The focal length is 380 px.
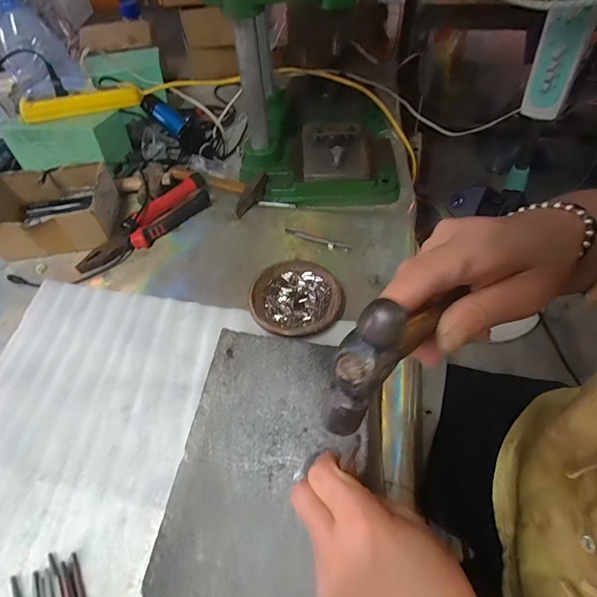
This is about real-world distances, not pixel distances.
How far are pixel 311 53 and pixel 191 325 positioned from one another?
0.867 metres

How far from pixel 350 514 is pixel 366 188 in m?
0.482

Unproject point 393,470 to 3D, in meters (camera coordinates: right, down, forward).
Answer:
(0.088, 0.160, 0.352)

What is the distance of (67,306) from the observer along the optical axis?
47.1cm

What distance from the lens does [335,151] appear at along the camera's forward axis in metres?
0.572

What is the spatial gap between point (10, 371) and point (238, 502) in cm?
31.3

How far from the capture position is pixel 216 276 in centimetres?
51.8

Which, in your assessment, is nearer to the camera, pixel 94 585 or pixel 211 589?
pixel 211 589

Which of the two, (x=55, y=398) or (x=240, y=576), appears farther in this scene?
(x=55, y=398)

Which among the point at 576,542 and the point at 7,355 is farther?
the point at 7,355

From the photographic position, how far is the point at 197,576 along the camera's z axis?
0.264m

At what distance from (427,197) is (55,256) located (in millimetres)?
1319

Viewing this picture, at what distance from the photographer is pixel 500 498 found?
397 mm

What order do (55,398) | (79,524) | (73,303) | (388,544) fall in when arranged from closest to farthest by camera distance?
(388,544), (79,524), (55,398), (73,303)

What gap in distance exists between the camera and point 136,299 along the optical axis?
48.2cm

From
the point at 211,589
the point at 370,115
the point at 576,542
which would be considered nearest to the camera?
the point at 211,589

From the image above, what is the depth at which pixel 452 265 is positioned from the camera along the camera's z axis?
17.5 centimetres

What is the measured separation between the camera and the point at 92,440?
0.379 m

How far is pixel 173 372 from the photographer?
41.9 centimetres

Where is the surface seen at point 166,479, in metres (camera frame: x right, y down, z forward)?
(-0.123, 0.169, 0.353)

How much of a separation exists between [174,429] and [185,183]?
1.242 ft

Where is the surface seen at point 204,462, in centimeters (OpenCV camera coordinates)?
(-7.6, 13.3, 30.8)
